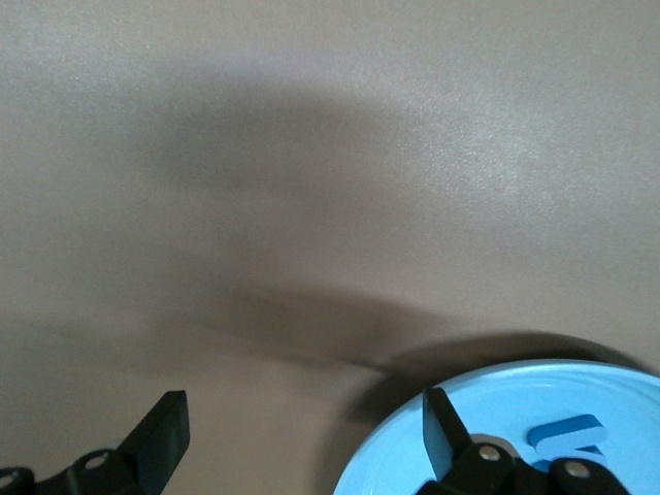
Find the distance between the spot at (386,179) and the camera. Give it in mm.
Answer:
166
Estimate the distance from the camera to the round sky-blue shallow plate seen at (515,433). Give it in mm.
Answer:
186
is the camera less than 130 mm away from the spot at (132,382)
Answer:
No
